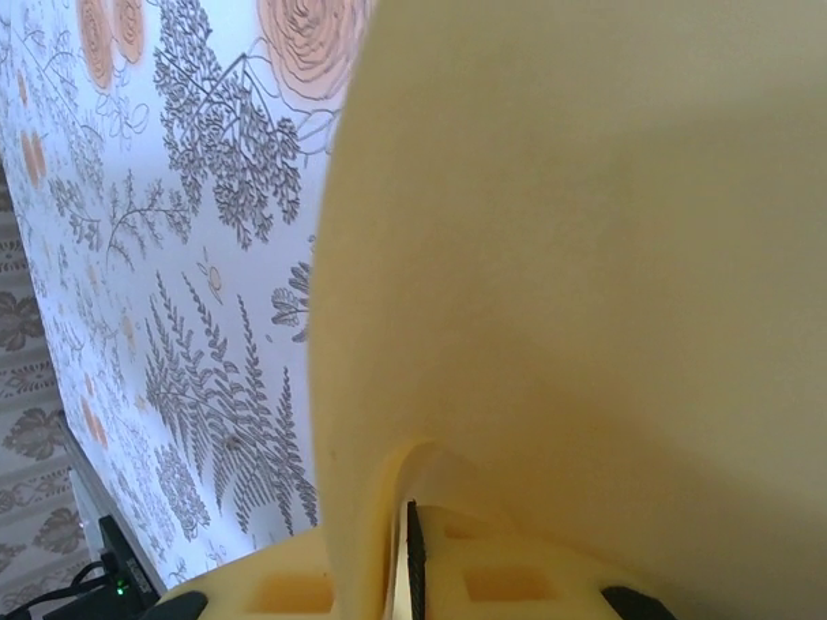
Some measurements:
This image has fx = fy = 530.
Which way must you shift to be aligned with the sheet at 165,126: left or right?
left
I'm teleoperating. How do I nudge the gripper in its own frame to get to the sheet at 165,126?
left 7.3 cm, up 5.9 cm, forward 10.9 cm
